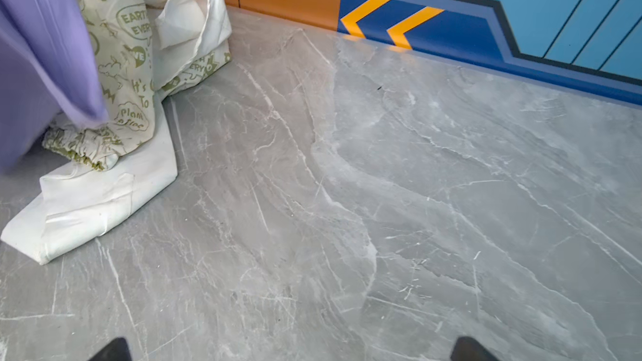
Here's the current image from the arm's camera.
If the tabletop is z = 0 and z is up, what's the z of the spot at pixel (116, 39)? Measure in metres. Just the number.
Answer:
0.105
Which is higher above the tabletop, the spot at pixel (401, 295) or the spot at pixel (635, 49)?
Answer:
spot at pixel (635, 49)
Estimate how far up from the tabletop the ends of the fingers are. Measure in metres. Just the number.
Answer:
0.205
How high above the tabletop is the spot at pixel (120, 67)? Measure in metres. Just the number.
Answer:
0.079
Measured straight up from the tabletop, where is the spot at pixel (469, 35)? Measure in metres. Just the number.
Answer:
0.023
